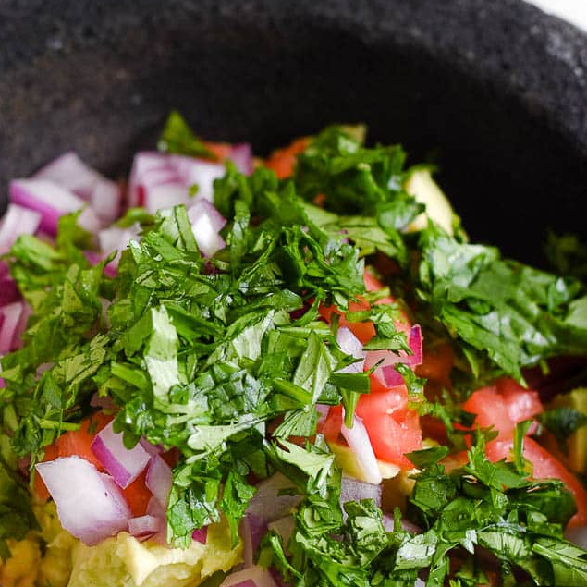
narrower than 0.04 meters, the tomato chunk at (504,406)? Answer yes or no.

Yes.

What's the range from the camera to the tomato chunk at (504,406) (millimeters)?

I'd estimate 399 millimeters.

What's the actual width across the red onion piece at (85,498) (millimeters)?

Probably around 14 millimeters.

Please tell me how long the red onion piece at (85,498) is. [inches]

Somewhere around 0.8 inches.

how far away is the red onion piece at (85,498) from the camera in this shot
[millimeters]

Roughly 360 millimeters.

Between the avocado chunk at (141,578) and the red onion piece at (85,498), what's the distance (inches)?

The distance is about 0.8 inches.

